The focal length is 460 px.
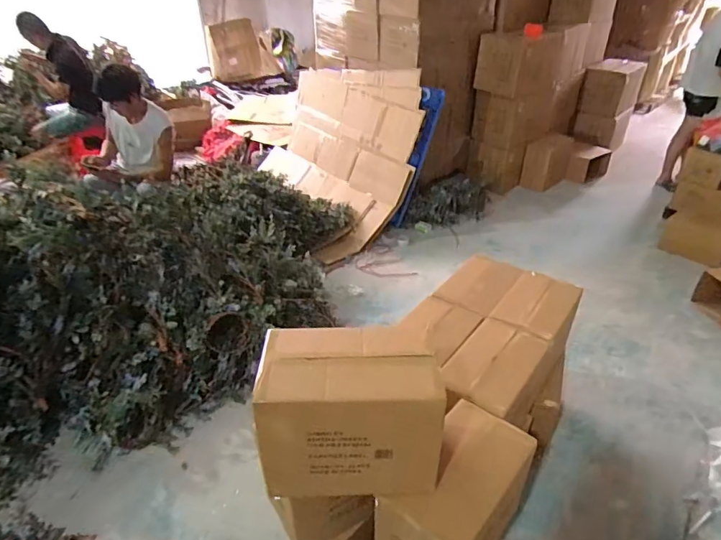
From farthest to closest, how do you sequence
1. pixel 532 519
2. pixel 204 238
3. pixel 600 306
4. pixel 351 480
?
pixel 600 306
pixel 204 238
pixel 532 519
pixel 351 480

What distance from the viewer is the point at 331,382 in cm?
90.2

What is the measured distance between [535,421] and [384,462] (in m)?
1.006

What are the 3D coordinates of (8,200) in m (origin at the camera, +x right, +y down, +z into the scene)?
(-1.438, -0.283, 1.937)

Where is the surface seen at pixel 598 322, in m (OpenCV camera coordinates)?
(1.312, 0.292, 2.510)

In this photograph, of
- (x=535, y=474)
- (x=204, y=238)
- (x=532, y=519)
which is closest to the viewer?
(x=532, y=519)

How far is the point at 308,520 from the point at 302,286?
1.461 metres

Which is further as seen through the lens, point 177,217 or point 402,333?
point 177,217

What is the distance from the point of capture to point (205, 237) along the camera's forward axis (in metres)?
2.225

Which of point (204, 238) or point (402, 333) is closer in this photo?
point (402, 333)

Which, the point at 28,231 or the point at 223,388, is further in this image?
the point at 223,388

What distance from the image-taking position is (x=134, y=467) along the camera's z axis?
1.721 m

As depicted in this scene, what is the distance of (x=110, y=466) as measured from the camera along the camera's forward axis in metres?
1.724

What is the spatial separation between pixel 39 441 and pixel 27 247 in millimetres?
733

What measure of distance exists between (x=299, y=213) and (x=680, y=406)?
7.254 feet

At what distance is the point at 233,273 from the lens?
7.235ft

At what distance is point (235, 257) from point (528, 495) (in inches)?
63.83

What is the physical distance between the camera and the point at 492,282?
1.740 m

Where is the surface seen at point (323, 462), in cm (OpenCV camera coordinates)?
(-7.9, 41.0, 98.2)

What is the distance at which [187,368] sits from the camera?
1.934 m

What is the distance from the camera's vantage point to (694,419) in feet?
6.336

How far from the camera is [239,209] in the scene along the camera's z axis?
277.7 cm

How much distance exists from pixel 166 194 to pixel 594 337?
224.8cm
